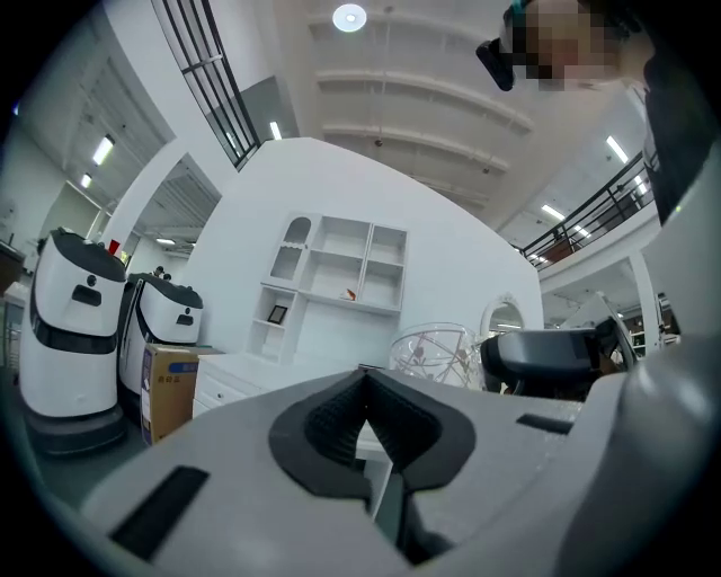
Operator: closest to cam between the surface at <328, 139> and the surface at <428, 314>?
Robot: the surface at <428, 314>
Operator: closest to cam between the surface at <309, 221> and the surface at <234, 389>?
Robot: the surface at <234, 389>
Operator: closest to cam between the surface at <475, 206> and the surface at <366, 225>?
Robot: the surface at <366, 225>
Operator: Estimate the distance that separates the surface at <234, 389> and the surface at <366, 225>. [metres]
Robot: 1.34 meters
Operator: distance from camera to the surface at <312, 275> (metres)?
Robot: 1.35 meters
Operator: Could you tell me how far apart the surface at <328, 139> and the surface at <428, 314> really are (metres)?
Robot: 5.07 meters
